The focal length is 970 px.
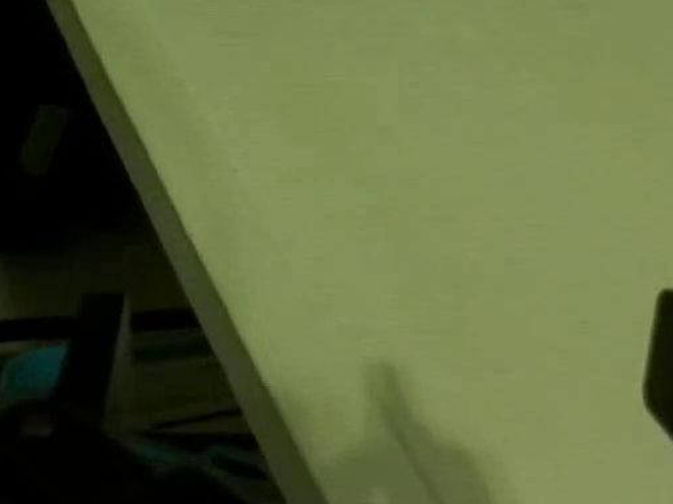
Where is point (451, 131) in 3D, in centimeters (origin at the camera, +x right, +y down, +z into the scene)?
(4.1, -4.4, 36.0)

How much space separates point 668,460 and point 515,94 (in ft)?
0.524

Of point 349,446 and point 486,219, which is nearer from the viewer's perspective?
point 349,446

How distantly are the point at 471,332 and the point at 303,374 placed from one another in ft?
0.195

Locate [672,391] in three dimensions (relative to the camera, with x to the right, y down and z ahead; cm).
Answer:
(5.2, 2.2, 16.3)

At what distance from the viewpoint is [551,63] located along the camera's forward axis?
0.413 m

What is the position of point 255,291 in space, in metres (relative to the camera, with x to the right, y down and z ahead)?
(-0.023, 0.011, 0.276)

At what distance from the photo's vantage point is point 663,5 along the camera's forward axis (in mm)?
475

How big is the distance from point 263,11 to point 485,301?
0.148 meters

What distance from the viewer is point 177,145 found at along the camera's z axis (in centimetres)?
30.5

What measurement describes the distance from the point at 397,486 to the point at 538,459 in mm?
44

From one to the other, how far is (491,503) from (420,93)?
0.169 meters

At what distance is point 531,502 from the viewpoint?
0.260 metres

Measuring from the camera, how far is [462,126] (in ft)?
1.196

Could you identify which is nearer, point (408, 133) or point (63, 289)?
point (408, 133)

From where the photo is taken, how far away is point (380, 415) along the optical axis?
0.262m

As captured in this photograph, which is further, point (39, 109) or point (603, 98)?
point (39, 109)

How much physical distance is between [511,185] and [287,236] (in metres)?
0.095

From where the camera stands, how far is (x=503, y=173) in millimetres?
354

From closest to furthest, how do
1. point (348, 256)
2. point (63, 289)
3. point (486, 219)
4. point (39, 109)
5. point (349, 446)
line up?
point (349, 446) < point (348, 256) < point (486, 219) < point (39, 109) < point (63, 289)

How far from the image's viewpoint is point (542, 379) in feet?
0.956

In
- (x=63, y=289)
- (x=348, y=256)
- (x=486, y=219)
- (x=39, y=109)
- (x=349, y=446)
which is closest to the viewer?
(x=349, y=446)

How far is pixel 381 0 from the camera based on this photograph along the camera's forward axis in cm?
40.7
